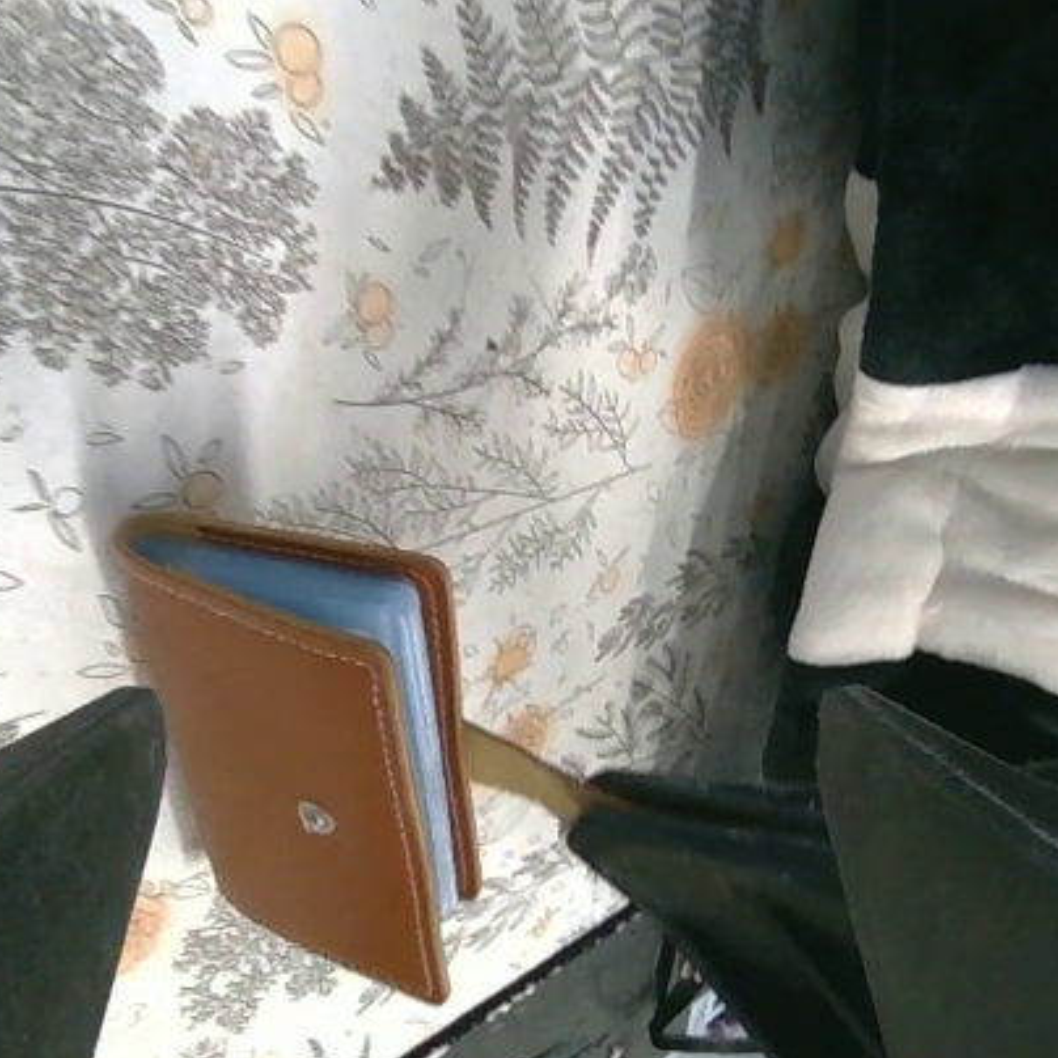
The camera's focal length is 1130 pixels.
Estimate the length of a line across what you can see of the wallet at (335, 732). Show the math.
True size: about 10.1 cm
Edges: (197, 513), (449, 914)
Size in pixels = sqrt((449 - 197)^2 + (914 - 513)^2) = 474 px
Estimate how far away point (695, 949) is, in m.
0.236
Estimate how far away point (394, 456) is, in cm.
29.4
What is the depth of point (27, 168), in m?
0.203
